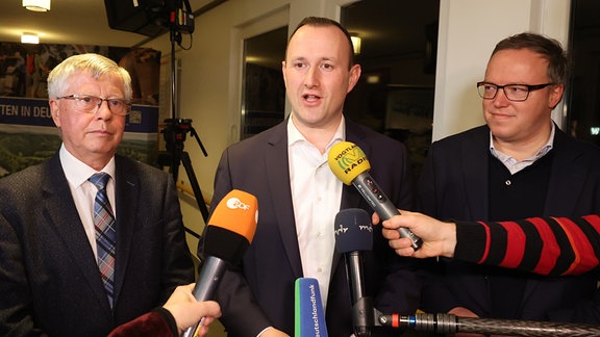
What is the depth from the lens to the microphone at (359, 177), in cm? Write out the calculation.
Opposite edges: (332, 145), (421, 245)
True size parallel to the image plane ≈ 31.7 cm
Size in pixels = √((421 − 332)² + (245 − 145)²) = 134 px
Focal length ≈ 540 px
Depth = focal length × true size ÷ size in pixels = 540 × 31.7 ÷ 134 = 127.7 cm
